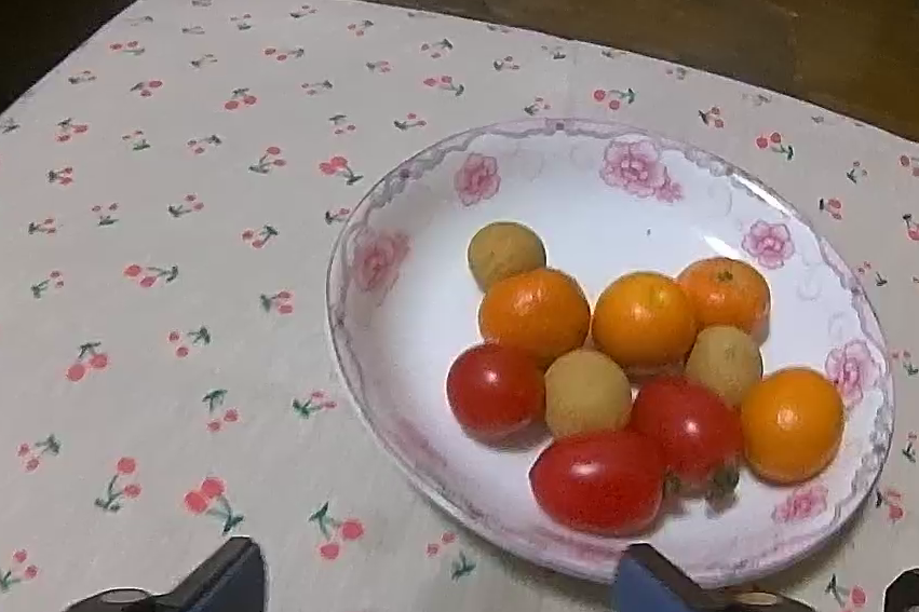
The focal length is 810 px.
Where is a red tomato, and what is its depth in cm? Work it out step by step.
Location: (492, 381)
Opposite edges: (449, 405), (542, 374)
Size in the image = √((542 - 449)² + (405 - 374)²) = 98 px
Actual size ≈ 2.8 cm
Distance from the camera = focal length × actual size / size in the image = 810 × 2.8 / 98 = 23.1 cm
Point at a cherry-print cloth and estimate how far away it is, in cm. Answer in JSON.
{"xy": [72, 377], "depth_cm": 24.7}
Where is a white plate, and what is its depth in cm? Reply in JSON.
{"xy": [612, 201], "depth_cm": 30.3}
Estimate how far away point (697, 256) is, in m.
0.296
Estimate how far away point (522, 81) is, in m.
0.366
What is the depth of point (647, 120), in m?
0.354
